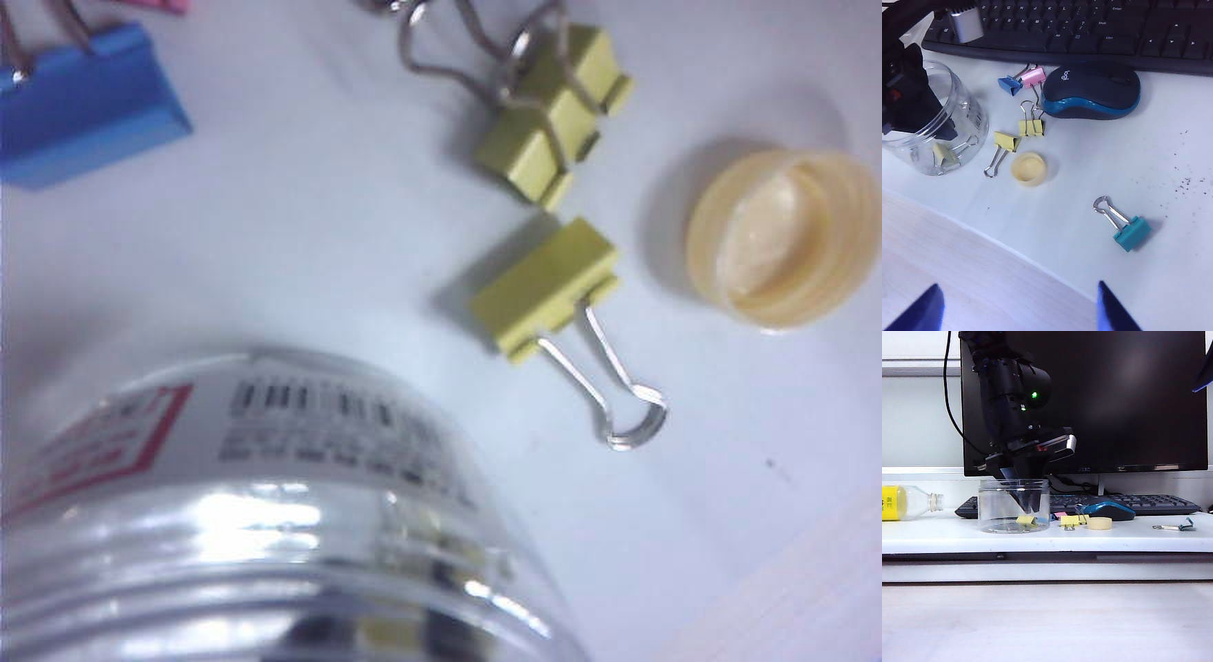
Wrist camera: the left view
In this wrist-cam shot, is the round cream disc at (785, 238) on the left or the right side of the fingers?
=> right
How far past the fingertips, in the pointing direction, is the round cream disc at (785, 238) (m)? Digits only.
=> 0.049
